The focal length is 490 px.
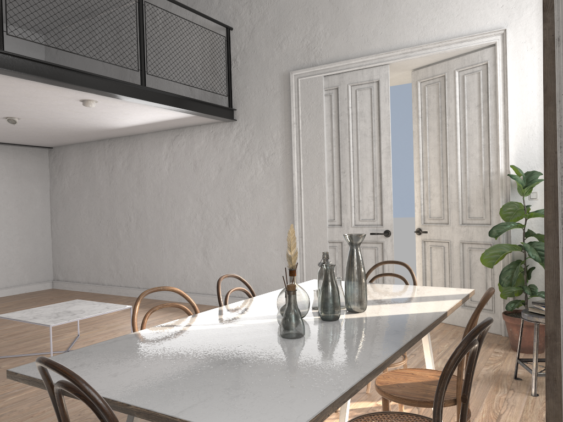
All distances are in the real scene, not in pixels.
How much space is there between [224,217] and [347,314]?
4.29m

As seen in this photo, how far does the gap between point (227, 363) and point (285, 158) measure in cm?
448

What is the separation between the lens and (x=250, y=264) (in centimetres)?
629

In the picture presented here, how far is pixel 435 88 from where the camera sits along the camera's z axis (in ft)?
17.4

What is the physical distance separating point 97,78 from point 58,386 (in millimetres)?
3832

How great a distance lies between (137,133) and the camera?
7.24 metres

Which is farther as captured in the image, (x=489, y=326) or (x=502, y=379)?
(x=502, y=379)

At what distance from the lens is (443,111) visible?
17.1 ft

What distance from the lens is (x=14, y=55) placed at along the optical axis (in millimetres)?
3898

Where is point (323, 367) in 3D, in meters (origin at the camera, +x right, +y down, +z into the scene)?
(0.14, 0.50, 1.59)

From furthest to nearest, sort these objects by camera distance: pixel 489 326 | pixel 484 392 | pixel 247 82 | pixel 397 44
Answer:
1. pixel 247 82
2. pixel 397 44
3. pixel 484 392
4. pixel 489 326

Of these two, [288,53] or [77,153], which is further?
[77,153]

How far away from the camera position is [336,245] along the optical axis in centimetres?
568

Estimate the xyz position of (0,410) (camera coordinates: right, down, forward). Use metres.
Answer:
(-1.88, 1.31, 3.27)

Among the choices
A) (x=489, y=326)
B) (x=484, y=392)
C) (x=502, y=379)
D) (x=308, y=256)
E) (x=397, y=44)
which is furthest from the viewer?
(x=308, y=256)

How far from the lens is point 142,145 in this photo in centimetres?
729

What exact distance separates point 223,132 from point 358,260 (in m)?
4.45

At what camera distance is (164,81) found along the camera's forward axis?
23.0ft

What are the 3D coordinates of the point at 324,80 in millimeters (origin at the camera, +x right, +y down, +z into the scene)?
(496, -1568, 5672)

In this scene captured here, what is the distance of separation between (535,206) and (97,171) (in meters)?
6.33

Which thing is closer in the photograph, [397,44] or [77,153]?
[397,44]

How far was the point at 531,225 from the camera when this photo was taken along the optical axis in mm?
4547

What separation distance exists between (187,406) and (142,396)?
0.16 m
